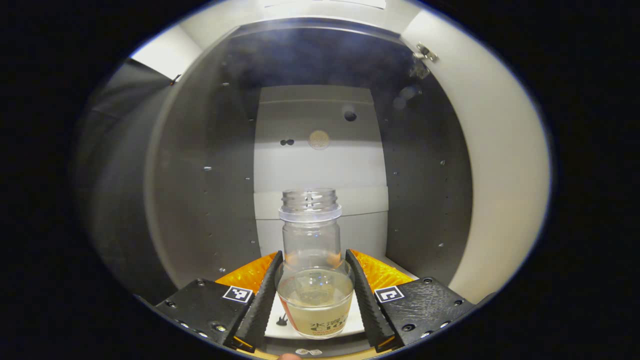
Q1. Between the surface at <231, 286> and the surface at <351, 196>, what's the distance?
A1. The real-world distance between the surface at <231, 286> and the surface at <351, 196> is approximately 0.338 meters.

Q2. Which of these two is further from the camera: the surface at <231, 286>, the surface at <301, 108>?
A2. Comparing the surface at <301, 108> and the surface at <231, 286>, the more distant object is the surface at <301, 108>.

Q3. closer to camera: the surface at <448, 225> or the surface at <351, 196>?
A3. Of the surface at <448, 225> and the surface at <351, 196>, the lower depth value goes to the surface at <448, 225>.

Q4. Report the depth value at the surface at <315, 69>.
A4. The image puts the surface at <315, 69> at a depth of 0.325 meters.

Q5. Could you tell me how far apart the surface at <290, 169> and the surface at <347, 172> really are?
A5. The distance of the surface at <290, 169> from the surface at <347, 172> is about 0.139 meters.

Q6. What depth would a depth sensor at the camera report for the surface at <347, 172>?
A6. From where the picture was taken, the surface at <347, 172> is about 0.384 meters away.

